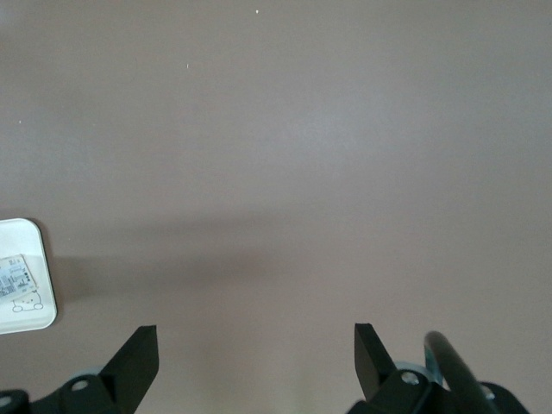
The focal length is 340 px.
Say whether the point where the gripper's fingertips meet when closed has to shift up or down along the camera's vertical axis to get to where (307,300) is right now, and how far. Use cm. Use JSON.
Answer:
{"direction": "down", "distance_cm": 12.2}

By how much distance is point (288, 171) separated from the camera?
2.060 ft

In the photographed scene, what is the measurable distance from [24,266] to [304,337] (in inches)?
22.10

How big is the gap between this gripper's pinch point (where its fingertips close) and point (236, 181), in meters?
0.483

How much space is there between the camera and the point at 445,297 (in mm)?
661

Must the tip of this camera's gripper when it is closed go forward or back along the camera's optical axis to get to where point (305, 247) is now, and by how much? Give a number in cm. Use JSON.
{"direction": "forward", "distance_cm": 48.2}

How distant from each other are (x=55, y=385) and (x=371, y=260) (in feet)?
2.261

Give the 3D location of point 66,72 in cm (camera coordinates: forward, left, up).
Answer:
(60.2, 38.4, 24.7)

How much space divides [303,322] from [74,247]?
0.469 metres

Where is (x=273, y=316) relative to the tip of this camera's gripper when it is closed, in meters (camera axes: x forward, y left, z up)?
(0.498, -0.002, -0.156)

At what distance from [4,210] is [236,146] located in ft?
1.508

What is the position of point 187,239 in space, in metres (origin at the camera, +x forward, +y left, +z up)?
(0.642, 0.174, -0.060)

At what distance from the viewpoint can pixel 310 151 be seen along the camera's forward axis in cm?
62.4

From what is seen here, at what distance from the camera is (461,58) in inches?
23.81

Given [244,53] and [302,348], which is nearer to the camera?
[244,53]

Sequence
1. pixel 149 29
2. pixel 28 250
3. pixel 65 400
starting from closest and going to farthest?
1. pixel 65 400
2. pixel 149 29
3. pixel 28 250

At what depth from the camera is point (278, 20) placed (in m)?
0.594

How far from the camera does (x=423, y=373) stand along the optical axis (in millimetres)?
136

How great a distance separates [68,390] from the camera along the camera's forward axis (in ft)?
0.332

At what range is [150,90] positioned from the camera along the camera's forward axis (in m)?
0.607

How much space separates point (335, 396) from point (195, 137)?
591mm

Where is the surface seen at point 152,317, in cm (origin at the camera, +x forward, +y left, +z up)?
(66.0, 25.0, -21.7)

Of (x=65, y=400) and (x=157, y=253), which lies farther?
(x=157, y=253)

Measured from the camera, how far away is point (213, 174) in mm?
628

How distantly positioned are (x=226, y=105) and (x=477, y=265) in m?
0.575

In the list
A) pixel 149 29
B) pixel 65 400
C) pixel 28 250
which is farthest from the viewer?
pixel 28 250
